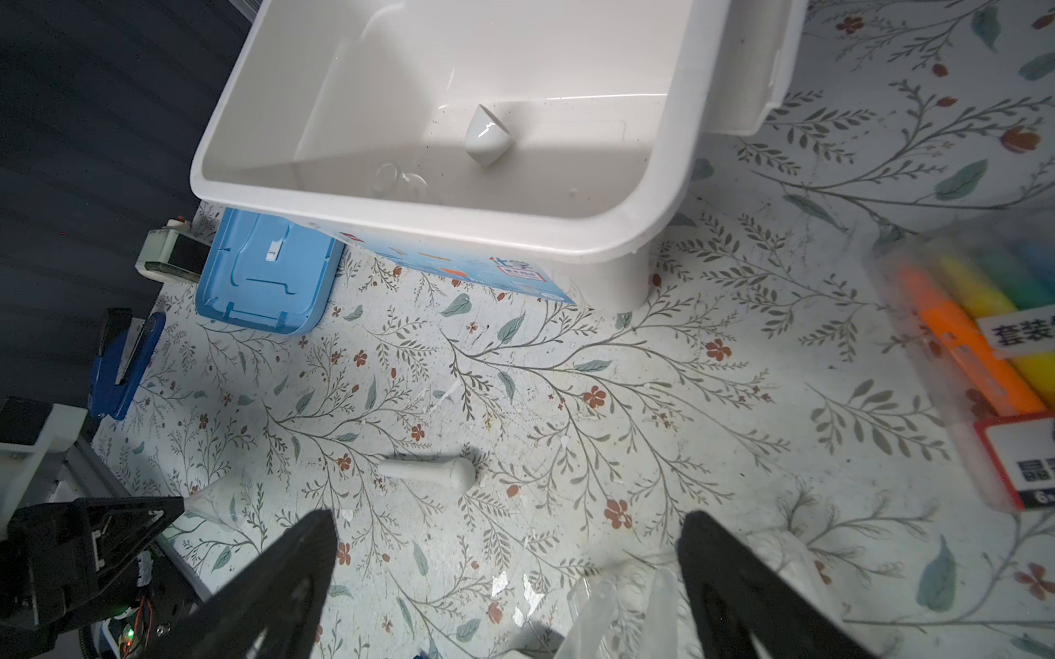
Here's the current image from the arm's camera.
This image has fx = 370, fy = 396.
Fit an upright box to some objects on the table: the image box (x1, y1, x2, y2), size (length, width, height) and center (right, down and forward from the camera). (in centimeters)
1. white pestle: [376, 457, 476, 494], [9.3, 2.2, 2.4], [-8.6, 10.9, 31.0] cm

